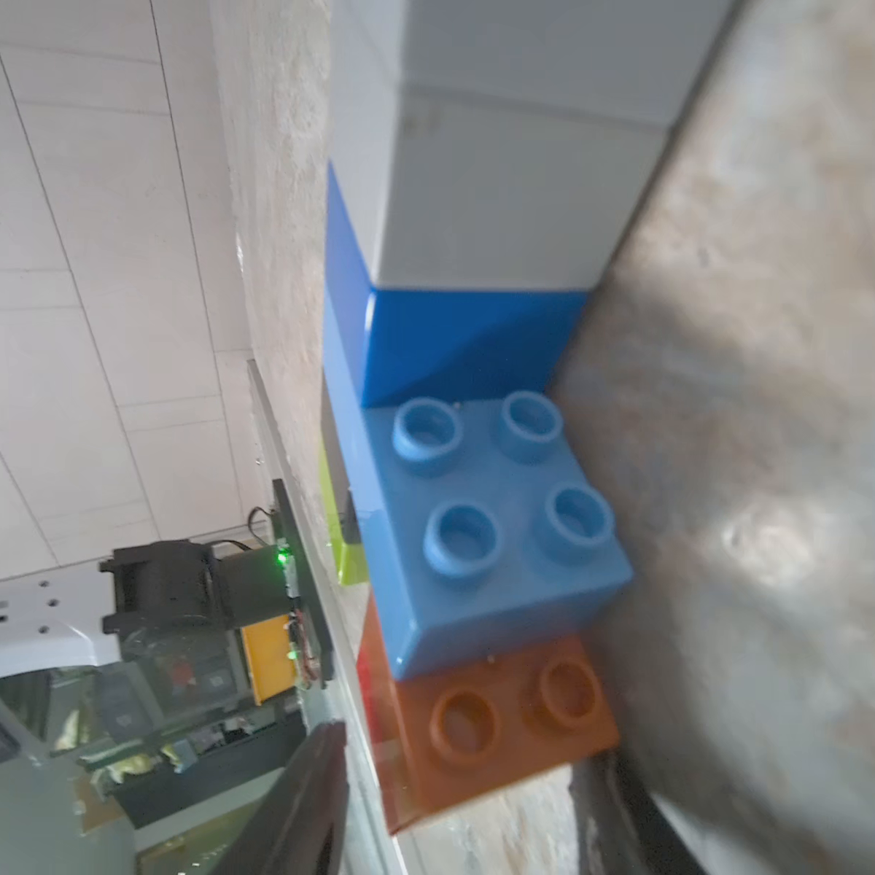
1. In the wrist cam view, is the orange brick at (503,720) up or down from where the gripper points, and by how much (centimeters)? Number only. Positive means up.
2.2
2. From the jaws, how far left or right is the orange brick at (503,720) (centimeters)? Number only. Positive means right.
0.7
